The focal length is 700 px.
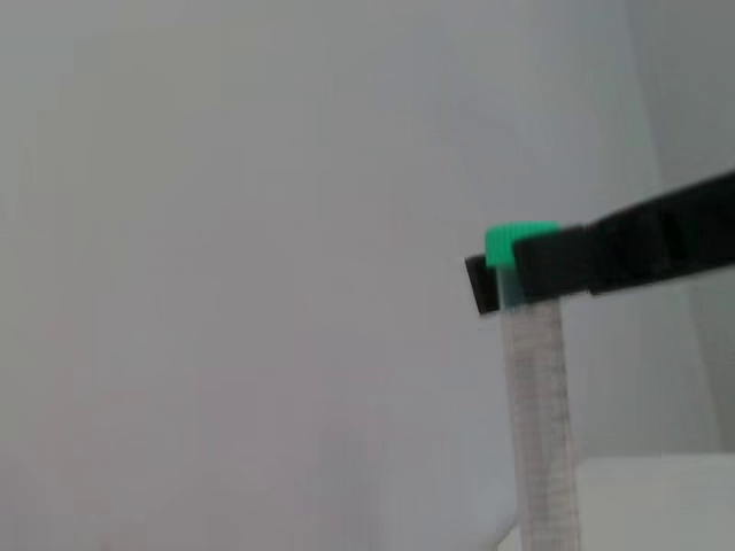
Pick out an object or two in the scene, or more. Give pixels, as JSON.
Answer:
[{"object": "tube", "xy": [536, 401]}]

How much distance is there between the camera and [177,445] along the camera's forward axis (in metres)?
0.38

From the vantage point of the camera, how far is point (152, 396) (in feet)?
1.21
